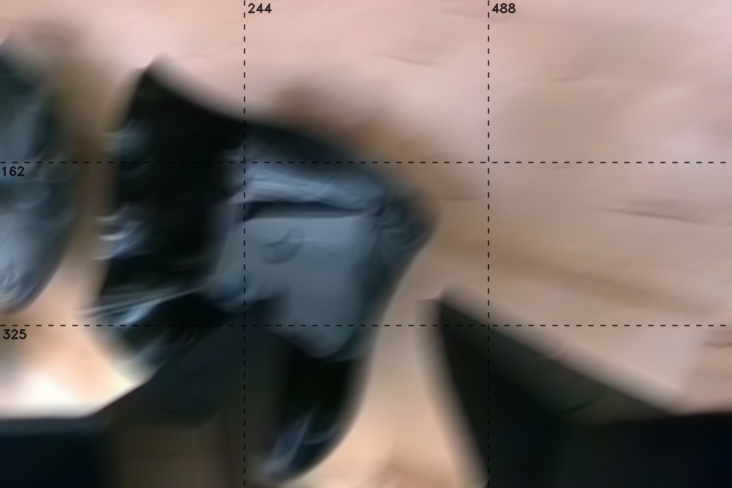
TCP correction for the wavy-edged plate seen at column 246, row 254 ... 2.9 centimetres to the left, 0.8 centimetres up.
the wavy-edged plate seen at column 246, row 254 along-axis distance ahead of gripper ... 1.5 centimetres.
